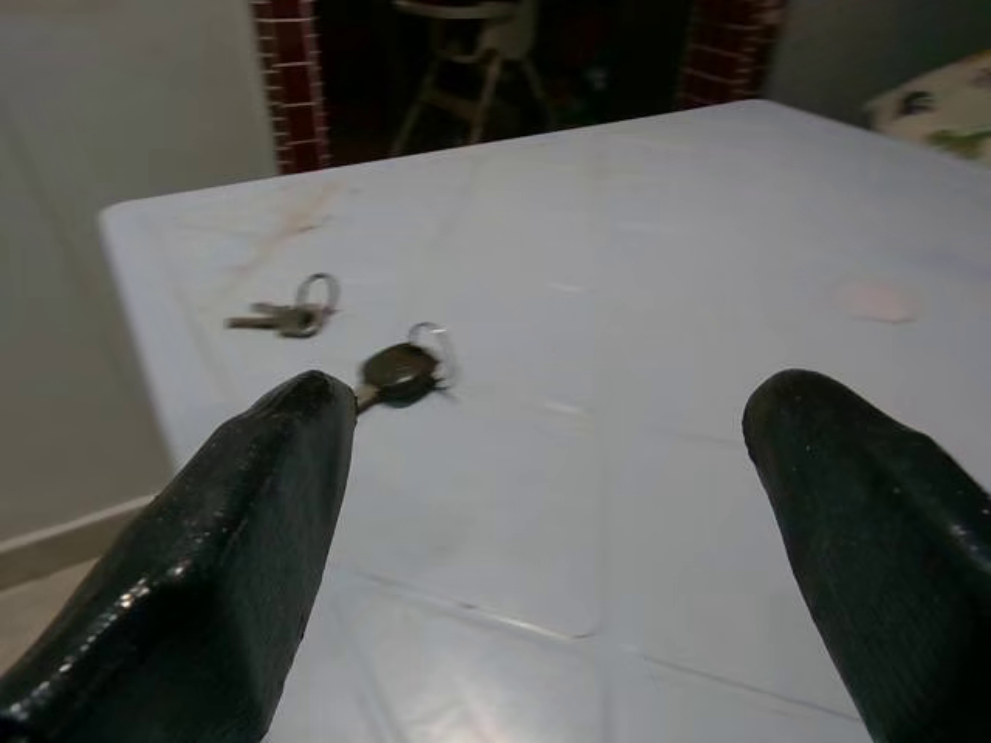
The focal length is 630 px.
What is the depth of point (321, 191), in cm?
49.6
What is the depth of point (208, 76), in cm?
81.0
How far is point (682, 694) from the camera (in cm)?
18.3
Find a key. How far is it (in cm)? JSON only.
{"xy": [400, 375], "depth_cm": 29.0}
